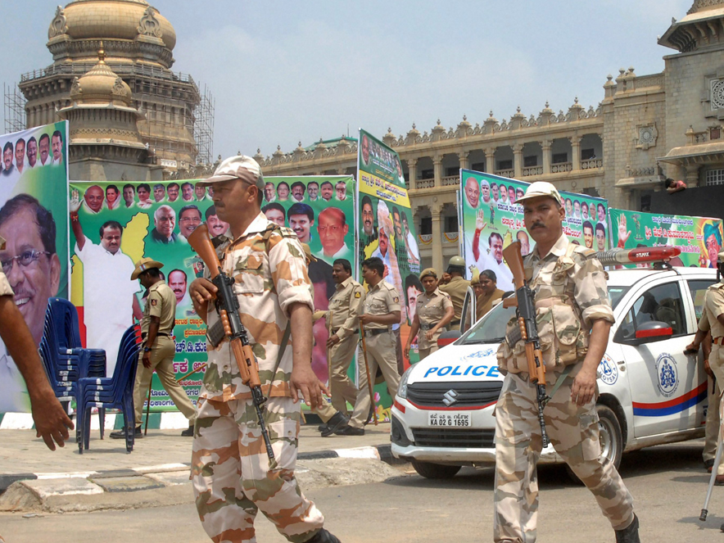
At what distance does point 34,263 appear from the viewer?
11153 millimetres

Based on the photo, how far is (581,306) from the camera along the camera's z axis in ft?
15.8

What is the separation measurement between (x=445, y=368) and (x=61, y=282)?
4886mm

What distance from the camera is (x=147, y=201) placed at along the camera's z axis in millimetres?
11991

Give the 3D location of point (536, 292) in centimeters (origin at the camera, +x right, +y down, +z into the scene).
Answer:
(84, 10, 492)

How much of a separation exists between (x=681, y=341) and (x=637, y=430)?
1110 millimetres

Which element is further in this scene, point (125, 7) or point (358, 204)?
point (125, 7)

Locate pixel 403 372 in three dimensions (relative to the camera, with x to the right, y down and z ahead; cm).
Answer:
(49, 120, 1218)

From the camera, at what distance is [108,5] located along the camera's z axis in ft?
255

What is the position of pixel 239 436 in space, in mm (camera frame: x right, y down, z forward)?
(-493, 664, 4168)

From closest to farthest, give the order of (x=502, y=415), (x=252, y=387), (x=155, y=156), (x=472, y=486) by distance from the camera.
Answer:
(x=252, y=387) → (x=502, y=415) → (x=472, y=486) → (x=155, y=156)

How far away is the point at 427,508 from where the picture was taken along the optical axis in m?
7.01

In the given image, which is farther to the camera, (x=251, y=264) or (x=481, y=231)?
(x=481, y=231)

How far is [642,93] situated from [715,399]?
4118 centimetres

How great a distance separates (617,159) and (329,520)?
144 ft

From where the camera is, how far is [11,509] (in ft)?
23.3

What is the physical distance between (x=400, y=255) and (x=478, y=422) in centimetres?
590

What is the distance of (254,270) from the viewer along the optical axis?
4274 millimetres

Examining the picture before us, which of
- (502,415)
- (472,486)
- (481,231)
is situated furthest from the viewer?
(481,231)

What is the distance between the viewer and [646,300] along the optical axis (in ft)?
28.1

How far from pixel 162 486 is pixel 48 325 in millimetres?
2470

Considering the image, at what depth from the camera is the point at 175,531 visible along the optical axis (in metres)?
6.22

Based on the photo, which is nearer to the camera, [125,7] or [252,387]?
[252,387]
